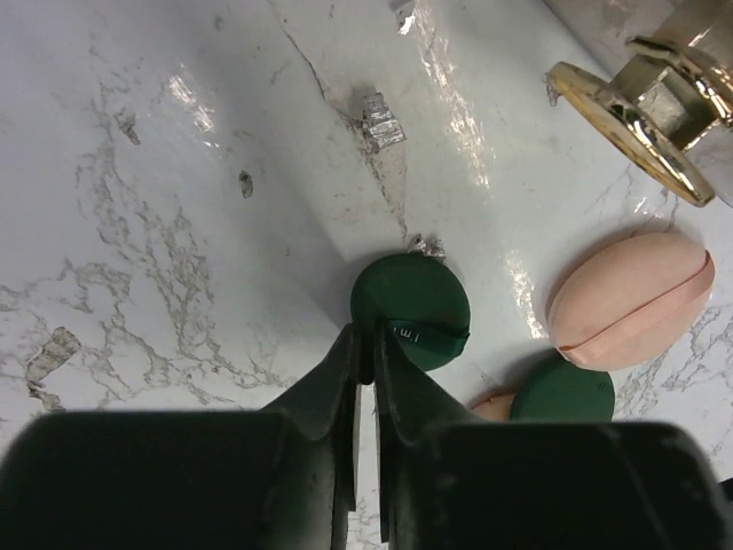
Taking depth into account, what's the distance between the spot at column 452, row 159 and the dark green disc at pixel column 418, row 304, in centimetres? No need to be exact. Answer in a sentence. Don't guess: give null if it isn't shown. The Euclidean distance from the spot at column 452, row 159 to the dark green disc at pixel column 418, row 304 measures 4 centimeters.
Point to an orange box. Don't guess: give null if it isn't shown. null
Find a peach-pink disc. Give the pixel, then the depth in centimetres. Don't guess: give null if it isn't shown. column 495, row 403, 18 centimeters
